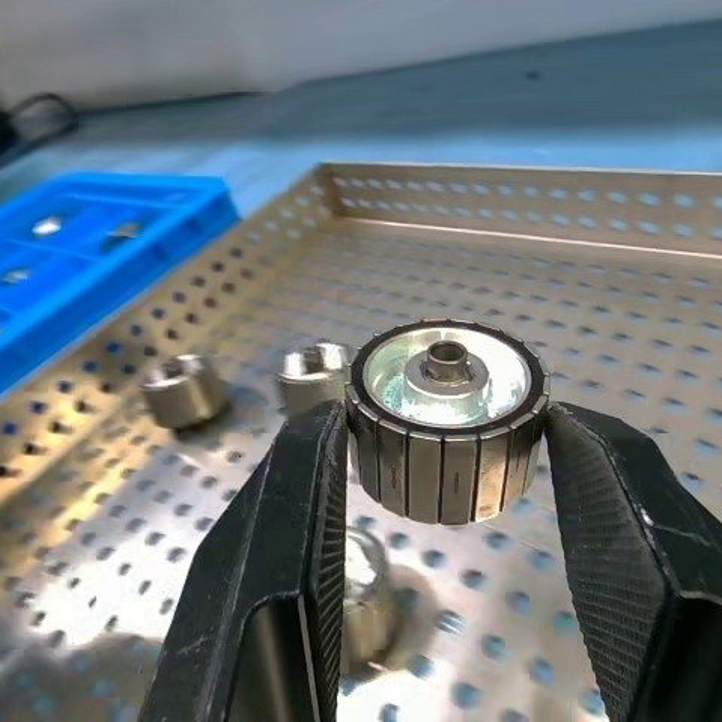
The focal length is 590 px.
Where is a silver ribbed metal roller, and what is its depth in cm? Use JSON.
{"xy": [447, 397], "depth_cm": 10.0}
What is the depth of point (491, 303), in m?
0.267
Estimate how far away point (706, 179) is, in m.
0.238
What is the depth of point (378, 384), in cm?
10.6
